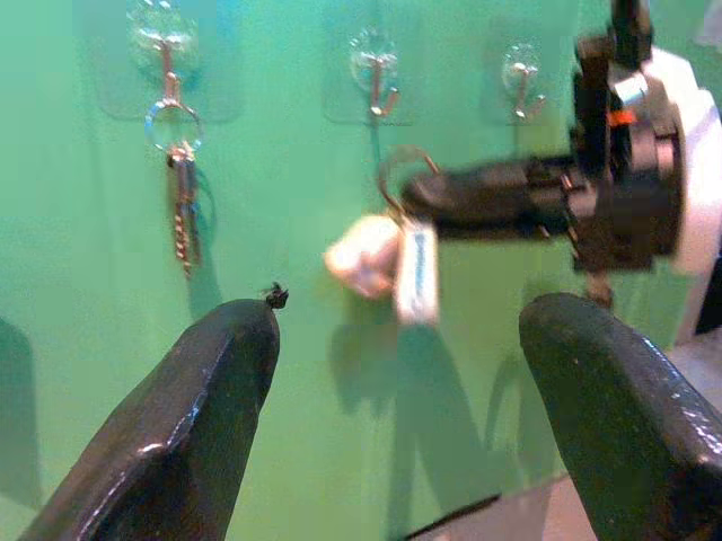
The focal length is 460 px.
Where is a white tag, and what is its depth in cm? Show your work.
Location: (375, 239)
Endpoints: (345, 284), (400, 230)
Size in the image = √((400 - 345)² + (284 - 230)²) = 77 px
Actual size ≈ 3.7 cm
Depth = focal length × actual size / size in the image = 460 × 3.7 / 77 = 22.1 cm
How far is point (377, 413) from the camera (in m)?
0.279
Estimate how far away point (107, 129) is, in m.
0.170
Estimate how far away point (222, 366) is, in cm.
7.2
